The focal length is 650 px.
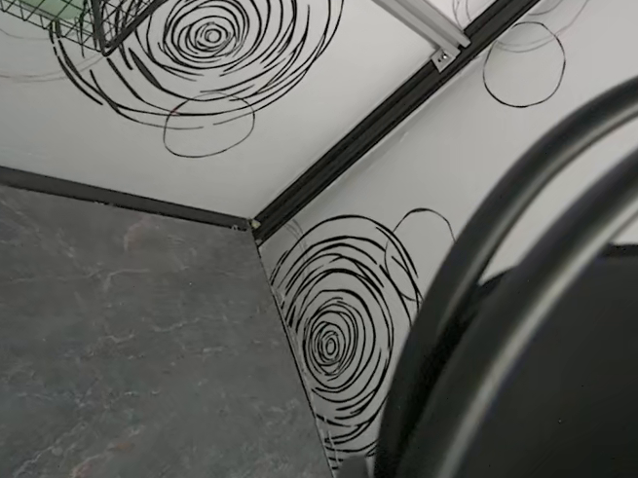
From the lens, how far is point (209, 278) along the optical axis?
2.964 ft

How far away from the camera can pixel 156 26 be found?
27.58 inches

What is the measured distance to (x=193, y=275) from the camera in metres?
0.887

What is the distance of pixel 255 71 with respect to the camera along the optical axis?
80.7 centimetres

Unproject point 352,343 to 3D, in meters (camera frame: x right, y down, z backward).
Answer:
(0.053, 0.130, -0.964)

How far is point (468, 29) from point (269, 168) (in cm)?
34.9

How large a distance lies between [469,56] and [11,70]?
563 mm

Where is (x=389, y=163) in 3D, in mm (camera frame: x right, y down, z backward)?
(107, -108, -960)

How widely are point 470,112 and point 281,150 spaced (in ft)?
0.914

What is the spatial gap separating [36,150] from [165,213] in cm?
18.4

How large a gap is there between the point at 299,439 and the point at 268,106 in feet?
1.291

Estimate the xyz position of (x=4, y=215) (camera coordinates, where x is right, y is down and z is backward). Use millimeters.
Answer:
(-321, -30, -728)

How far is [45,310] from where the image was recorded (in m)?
0.705

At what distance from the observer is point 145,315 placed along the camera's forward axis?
0.795 meters

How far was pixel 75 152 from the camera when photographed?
0.806 meters

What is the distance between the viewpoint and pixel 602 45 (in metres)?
0.767

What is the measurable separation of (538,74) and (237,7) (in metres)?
0.399

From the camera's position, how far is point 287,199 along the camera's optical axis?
1043 millimetres
